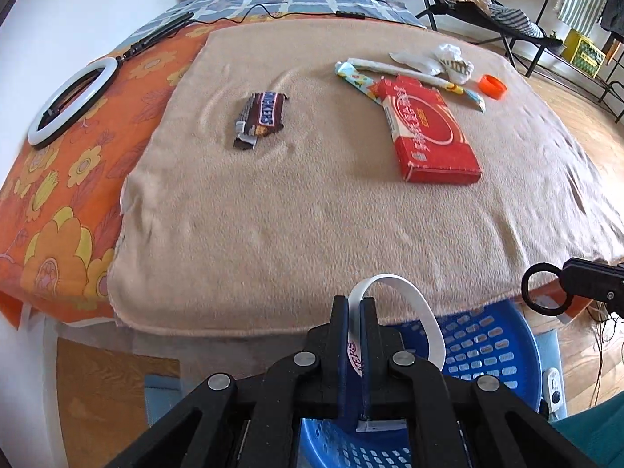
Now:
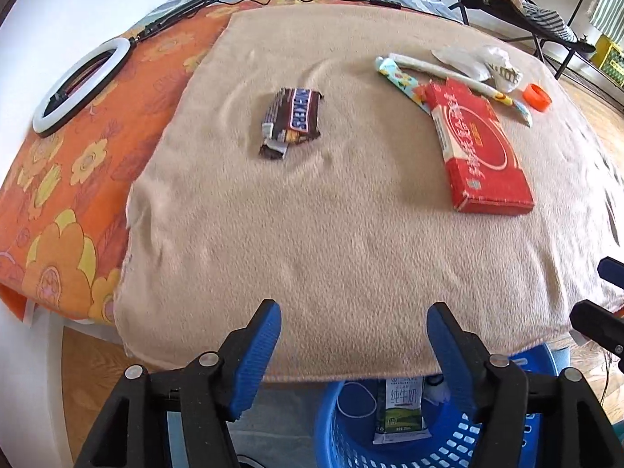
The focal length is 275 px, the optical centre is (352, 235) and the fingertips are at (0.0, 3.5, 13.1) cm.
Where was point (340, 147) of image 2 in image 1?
[302, 137]
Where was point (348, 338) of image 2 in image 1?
[309, 288]
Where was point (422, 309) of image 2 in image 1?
[376, 263]
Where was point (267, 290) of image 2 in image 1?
[239, 253]
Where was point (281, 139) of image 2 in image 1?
[251, 133]
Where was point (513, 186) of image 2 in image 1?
[458, 157]
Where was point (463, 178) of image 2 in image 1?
[408, 152]
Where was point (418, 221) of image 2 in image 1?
[370, 191]
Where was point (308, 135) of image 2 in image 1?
[274, 128]
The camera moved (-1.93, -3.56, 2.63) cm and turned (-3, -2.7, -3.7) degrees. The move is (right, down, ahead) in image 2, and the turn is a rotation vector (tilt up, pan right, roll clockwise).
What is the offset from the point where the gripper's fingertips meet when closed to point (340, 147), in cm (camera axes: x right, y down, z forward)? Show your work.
Match in image 1: (302, 137)
Lens distortion: too large to triangulate
Estimated depth ≈ 20.8 cm
Right of the camera ≈ -0.9 cm
Down from the camera ≈ -6.9 cm
Offset = (right, down, depth) - fingertips = (-0.9, -6.9, 20.8) - (0.0, 3.5, 13.1) = (-0.9, -10.4, 7.7) cm
Between the fingers? no
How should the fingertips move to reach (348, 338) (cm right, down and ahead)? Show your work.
Match in image 1: (309, 288)
Lens distortion: small
Corrected for the turn = (309, 288) rotated by (3, 2.7, 3.7) degrees = (320, 271)
Shift in y = 271 - 338 = -67 px
Pixels from centre = 271 - 235 = 36 px
Depth = (focal length · move down - pixels from centre · move ahead) / shift = (275 · (-3.56) - 36 · 2.63) / (-67) = (-979 - 94.68) / (-67) = -1073.68 / (-67) = 16.0 cm
Right of the camera ≈ -0.2 cm
Down from the camera ≈ 6.3 cm
Offset = (right, down, depth) - fingertips = (-0.2, 6.3, 16.0) - (0.0, 3.5, 13.1) = (-0.2, 2.8, 2.9) cm
Between the fingers? no
